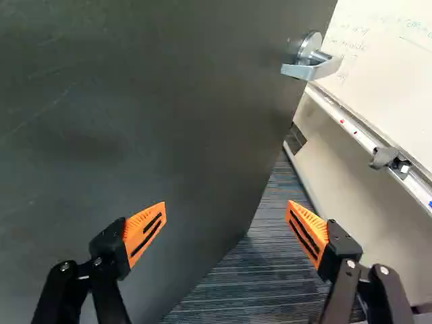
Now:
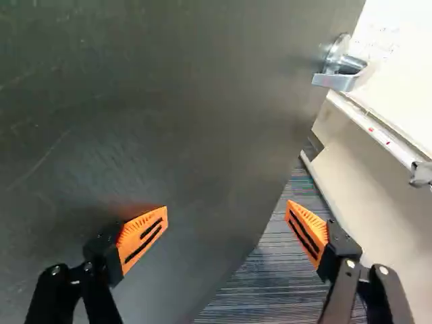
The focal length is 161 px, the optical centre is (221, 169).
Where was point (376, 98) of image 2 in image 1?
[348, 93]
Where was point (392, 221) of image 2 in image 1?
[361, 204]
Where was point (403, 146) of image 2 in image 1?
[368, 134]
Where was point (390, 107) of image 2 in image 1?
[358, 100]
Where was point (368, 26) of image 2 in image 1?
[342, 26]
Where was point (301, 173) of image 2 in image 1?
[285, 166]
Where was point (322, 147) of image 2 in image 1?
[305, 141]
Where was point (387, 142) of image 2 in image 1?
[355, 132]
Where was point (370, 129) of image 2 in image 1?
[342, 121]
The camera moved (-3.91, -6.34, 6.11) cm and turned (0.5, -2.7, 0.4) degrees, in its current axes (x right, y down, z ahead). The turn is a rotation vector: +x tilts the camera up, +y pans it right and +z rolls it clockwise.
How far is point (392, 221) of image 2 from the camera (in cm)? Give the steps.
Same point in image 1: (361, 204)
Lens distortion: too large to triangulate
Depth ≈ 80.3 cm
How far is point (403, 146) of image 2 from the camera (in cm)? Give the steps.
Same point in image 1: (368, 134)
Lens distortion: too large to triangulate
Depth ≈ 64.5 cm
